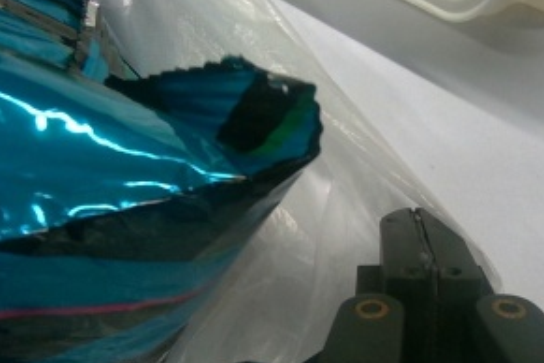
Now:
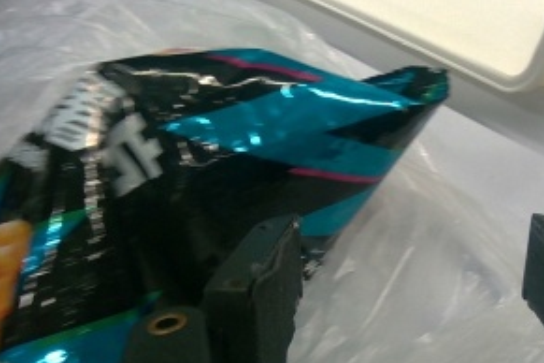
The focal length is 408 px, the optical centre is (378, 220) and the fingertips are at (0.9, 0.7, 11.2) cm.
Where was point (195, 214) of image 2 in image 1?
out of view
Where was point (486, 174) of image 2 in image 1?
[428, 163]
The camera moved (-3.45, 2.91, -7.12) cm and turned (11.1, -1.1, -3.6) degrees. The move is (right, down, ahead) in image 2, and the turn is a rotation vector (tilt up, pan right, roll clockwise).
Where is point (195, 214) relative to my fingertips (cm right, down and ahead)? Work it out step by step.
Same point in image 1: out of view, so can't triangulate
Depth by eye ≈ 13.2 cm
Right of the camera = (x - centre x) · depth / focal length = (195 - 378) · 13.2 / 408 = -5.9 cm
Down from the camera = (y - centre y) · depth / focal length = (214 - 220) · 13.2 / 408 = -0.2 cm
Offset = (right, down, depth) - fingertips = (-5.9, -0.2, 13.2) - (0.9, 0.7, 11.2) = (-6.8, -0.9, 2.0) cm
Between the fingers? no
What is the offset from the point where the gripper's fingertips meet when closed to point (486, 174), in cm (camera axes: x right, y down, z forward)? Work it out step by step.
Same point in image 1: (428, 163)
Lens distortion: small
Without the rotation = (428, 163) rotated by (-11.1, 1.1, 3.6) degrees = (437, 246)
Disparity in y = 246 - 174 = 72 px
Pixels from centre = 246 - 220 = 26 px
Depth = (focal length · move down - pixels from centre · move ahead) / disparity = (408 · 2.91 - 26 · (-7.12)) / 72 = (1187.28 - (-185.12)) / 72 = 1372.4 / 72 = 19.1 cm
Right of the camera = (x - centre x) · depth / focal length = (486 - 378) · 19.1 / 408 = 5.1 cm
Down from the camera = (y - centre y) · depth / focal length = (174 - 220) · 19.1 / 408 = -2.2 cm
Offset = (right, down, depth) - fingertips = (5.1, -2.2, 19.1) - (0.9, 0.7, 11.2) = (4.2, -2.9, 7.9) cm
Between the fingers? no
